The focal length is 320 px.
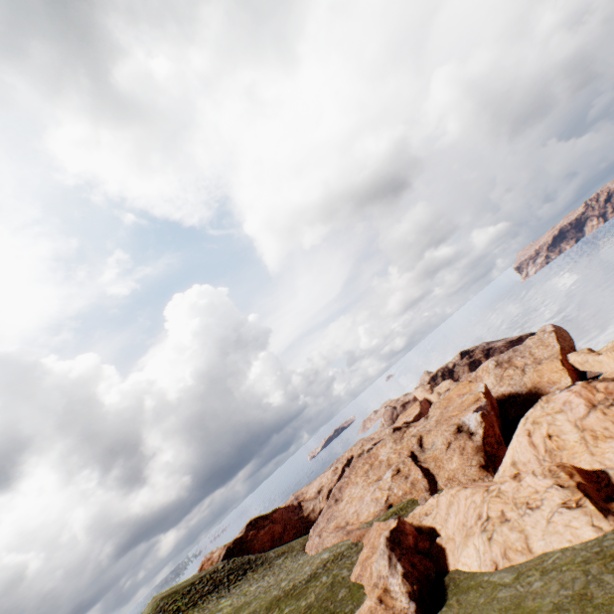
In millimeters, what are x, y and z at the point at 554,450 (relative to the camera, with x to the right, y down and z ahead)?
(18437, 10741, 23591)

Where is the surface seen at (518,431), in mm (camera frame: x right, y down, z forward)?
(18538, 11023, 27853)

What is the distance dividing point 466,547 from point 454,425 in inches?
937

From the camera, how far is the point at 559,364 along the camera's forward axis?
5371 centimetres

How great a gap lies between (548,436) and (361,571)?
18451mm

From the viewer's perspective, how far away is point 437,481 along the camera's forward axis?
39177 mm

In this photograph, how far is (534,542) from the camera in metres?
17.5

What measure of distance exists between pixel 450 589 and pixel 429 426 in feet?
123

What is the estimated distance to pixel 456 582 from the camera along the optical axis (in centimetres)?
1939

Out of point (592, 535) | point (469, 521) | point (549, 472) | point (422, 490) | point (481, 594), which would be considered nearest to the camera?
point (592, 535)

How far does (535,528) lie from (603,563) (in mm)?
5620

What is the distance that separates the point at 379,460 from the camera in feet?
205

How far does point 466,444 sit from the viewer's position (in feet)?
127

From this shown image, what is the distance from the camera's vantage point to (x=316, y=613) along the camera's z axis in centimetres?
2294

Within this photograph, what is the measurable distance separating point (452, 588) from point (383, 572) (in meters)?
4.43

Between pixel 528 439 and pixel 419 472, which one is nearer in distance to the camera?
pixel 528 439

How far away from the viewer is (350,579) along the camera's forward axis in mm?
26068

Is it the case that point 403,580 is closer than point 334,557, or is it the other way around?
point 403,580

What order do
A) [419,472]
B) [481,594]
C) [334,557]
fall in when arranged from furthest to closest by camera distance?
[419,472] → [334,557] → [481,594]

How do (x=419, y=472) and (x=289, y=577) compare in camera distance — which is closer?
(x=289, y=577)

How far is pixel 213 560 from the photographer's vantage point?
188 ft

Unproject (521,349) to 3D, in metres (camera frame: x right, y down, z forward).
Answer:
(46.40, 9.34, 69.02)

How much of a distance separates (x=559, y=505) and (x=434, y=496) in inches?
612
